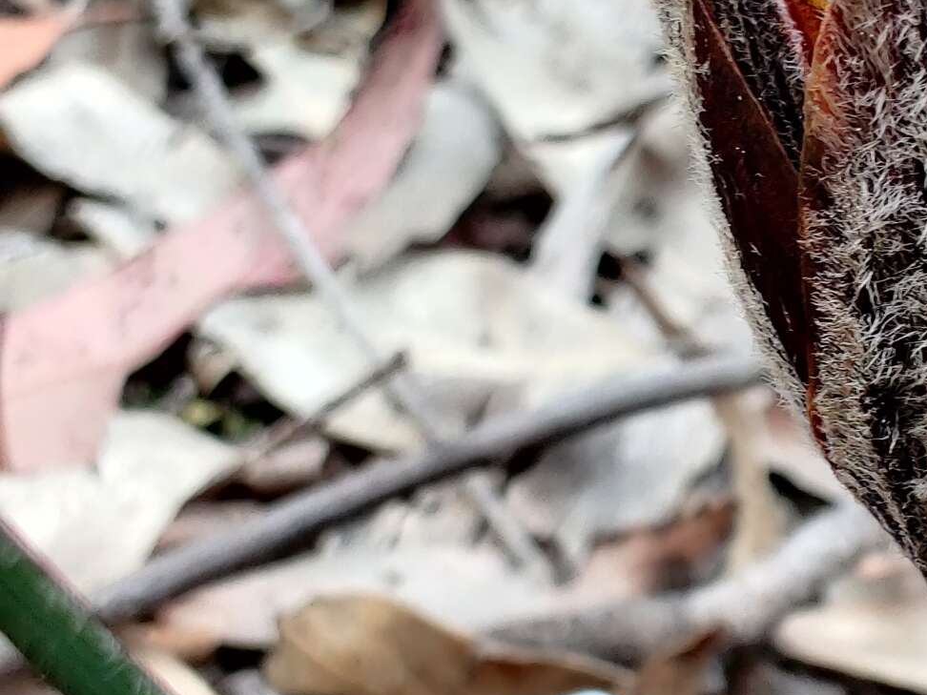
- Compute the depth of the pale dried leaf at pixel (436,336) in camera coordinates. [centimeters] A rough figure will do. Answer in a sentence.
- In camera coordinates, the pale dried leaf at pixel (436,336) has a depth of 14 cm.
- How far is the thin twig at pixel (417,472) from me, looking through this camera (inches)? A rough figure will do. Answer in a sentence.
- The camera sees the thin twig at pixel (417,472) at a depth of 5 in.
